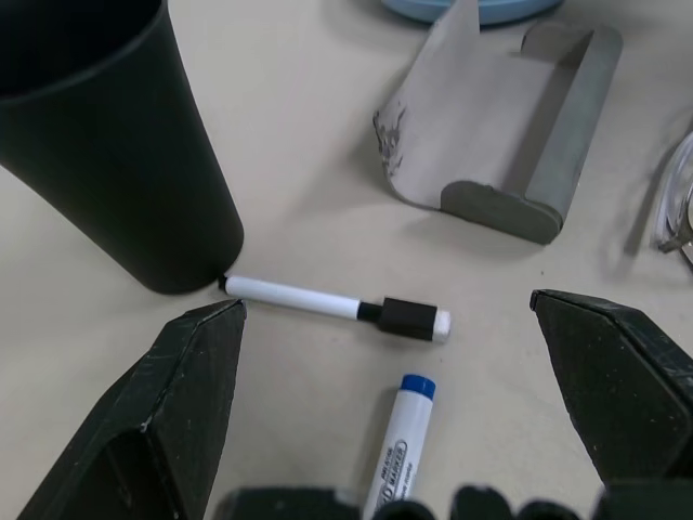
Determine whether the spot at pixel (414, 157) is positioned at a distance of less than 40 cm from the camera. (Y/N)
Y.
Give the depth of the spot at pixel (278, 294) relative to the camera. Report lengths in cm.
Depth: 19.1 cm.
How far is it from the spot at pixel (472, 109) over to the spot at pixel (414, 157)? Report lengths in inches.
Around 2.2 in, point to point.
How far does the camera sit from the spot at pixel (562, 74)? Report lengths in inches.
10.3 in from the camera.
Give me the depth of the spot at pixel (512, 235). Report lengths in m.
Maybe 0.200 m.
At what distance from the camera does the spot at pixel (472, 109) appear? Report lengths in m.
That's 0.251 m.
